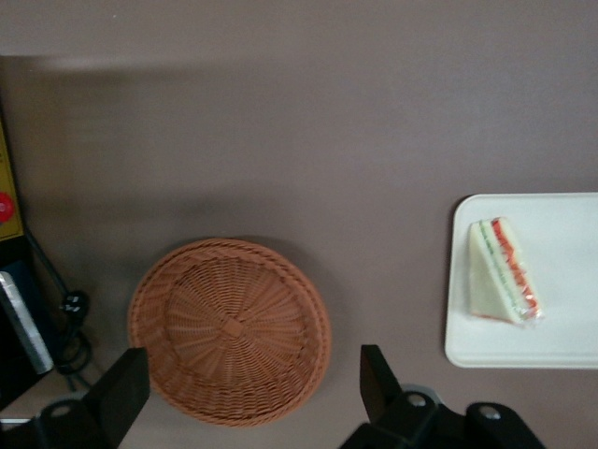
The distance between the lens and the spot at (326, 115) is 49.2 cm.
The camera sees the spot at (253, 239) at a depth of 53.5 cm.
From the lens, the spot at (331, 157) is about 50.4 cm away.
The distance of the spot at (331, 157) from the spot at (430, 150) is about 13.5 cm.
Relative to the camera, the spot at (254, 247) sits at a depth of 48.7 cm.
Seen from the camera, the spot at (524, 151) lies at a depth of 48.7 cm.
